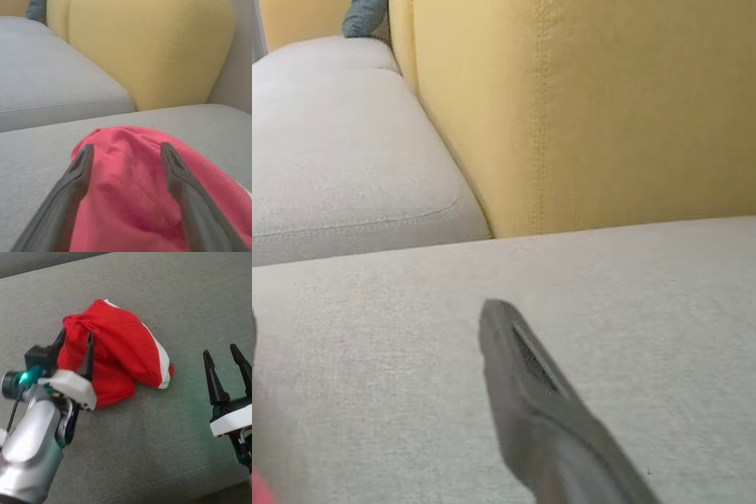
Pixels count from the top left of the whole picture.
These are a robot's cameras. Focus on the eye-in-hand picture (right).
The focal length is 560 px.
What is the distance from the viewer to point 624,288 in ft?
1.246

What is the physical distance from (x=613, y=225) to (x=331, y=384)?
15.57 inches

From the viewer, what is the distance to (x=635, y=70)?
0.545 metres

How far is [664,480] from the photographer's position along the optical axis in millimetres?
239

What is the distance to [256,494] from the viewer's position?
18.0cm

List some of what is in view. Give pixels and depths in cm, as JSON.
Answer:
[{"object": "yellow backrest", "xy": [630, 27], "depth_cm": 53.0}]

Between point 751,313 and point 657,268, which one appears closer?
point 751,313

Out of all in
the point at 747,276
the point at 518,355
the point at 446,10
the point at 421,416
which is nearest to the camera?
the point at 518,355

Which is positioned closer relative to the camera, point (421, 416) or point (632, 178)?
point (421, 416)

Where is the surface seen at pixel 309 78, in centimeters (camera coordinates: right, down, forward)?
(-49.0, -45.0, 137.7)

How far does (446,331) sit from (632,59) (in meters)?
0.337

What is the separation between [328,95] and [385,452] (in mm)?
997

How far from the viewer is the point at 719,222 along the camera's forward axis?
51.8 centimetres

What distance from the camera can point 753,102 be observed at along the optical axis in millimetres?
583

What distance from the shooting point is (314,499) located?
0.703ft

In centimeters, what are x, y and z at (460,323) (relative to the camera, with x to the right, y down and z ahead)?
(-2.6, 4.3, 33.4)

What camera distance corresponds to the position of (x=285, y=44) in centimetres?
261.4

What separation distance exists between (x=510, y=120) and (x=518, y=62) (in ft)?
0.200
